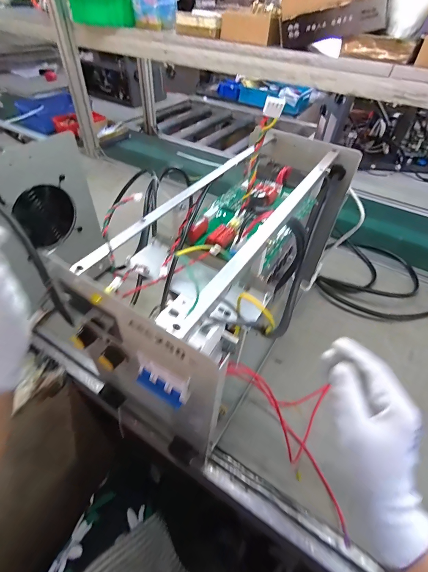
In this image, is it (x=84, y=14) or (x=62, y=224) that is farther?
(x=84, y=14)

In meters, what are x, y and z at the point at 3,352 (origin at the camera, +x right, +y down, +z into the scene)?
(-0.190, 0.060, 0.258)

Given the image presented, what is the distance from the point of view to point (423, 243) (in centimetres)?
88.2

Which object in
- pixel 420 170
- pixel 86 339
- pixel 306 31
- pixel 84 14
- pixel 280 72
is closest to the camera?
pixel 86 339

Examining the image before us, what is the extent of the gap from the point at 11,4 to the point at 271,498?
1.909 meters

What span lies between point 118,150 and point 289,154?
1019 mm

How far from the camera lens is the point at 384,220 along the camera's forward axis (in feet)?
3.094

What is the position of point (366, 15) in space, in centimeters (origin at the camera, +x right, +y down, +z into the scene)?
(29.3, -51.9, 54.9)

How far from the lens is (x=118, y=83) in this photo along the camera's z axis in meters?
1.778

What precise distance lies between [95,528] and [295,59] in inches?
40.61

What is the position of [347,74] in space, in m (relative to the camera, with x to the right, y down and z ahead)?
(0.281, -0.447, 0.605)

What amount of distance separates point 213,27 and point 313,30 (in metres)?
0.264

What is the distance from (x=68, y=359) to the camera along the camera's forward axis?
548mm

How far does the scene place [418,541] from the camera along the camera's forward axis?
0.227 meters

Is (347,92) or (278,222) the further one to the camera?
(347,92)

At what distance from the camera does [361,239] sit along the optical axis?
3.240 ft

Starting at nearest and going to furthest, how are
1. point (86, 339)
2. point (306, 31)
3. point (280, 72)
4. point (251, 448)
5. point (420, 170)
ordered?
point (86, 339) < point (251, 448) < point (306, 31) < point (280, 72) < point (420, 170)

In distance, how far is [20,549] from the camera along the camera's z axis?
2.054 feet

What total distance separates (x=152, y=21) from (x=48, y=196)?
2.218 ft

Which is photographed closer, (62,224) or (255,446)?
(255,446)

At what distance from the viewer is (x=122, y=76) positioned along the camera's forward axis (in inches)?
67.64

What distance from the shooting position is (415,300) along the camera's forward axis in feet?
2.170

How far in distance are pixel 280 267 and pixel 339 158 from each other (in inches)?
8.33
